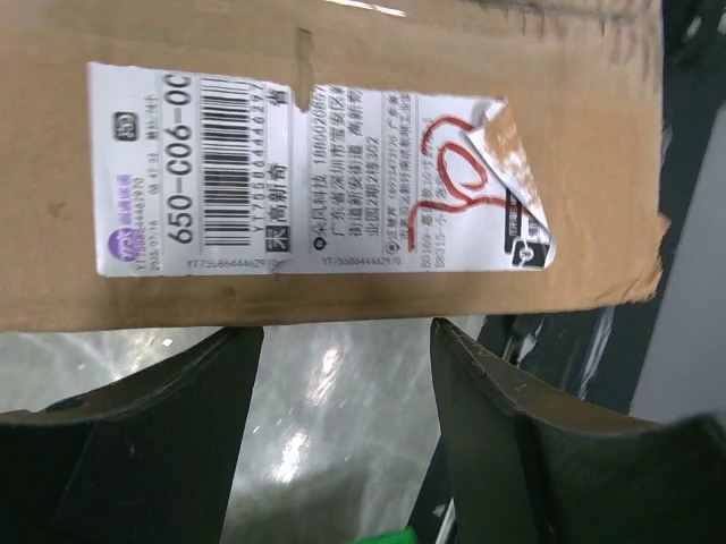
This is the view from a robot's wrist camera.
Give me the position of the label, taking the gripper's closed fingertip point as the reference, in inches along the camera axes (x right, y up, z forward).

(-1.1, 1.6, -1.6)

